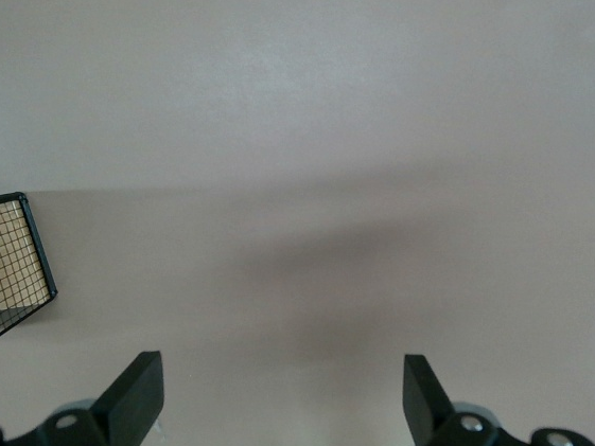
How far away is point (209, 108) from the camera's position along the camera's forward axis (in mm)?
544

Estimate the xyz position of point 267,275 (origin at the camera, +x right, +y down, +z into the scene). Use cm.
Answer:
(-4.3, 7.7, 60.0)

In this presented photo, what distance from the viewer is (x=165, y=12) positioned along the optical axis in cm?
51.6

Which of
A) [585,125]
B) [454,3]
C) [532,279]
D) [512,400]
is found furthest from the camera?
[512,400]

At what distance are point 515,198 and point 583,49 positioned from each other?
8.32 inches

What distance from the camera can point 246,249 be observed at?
0.591 m

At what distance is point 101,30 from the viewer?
1.716 ft

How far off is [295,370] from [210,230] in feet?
0.832

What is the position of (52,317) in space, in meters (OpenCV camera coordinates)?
(-0.364, 0.141, 0.624)

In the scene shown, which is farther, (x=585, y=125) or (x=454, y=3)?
(x=585, y=125)

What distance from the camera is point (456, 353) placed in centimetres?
62.7

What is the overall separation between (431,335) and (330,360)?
15.9cm

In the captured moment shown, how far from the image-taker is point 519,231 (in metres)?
0.576

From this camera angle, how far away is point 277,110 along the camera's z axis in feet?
1.779

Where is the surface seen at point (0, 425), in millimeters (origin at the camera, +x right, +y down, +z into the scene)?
(-469, 321, 671)

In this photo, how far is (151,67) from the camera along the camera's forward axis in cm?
53.3

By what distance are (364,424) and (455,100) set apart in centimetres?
51.6

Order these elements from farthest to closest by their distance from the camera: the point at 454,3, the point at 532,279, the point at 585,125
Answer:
1. the point at 532,279
2. the point at 585,125
3. the point at 454,3

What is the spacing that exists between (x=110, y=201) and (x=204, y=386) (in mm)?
314

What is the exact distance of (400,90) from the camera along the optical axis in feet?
1.748

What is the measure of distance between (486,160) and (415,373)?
0.493 metres

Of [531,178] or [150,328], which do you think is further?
[150,328]

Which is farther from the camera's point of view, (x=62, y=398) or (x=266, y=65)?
(x=62, y=398)
